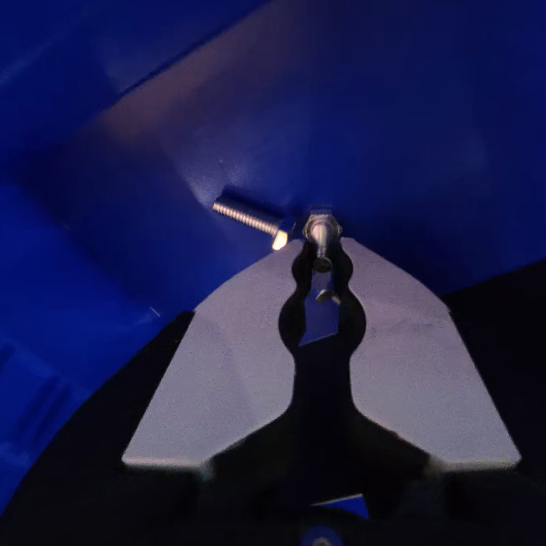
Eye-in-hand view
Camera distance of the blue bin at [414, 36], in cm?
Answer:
11.2 cm.
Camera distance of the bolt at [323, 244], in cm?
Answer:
13.9 cm.
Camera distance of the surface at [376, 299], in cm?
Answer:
9.5 cm.
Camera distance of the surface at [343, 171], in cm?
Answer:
14.0 cm.
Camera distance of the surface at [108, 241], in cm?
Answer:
17.3 cm.
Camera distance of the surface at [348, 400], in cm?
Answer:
7.1 cm.
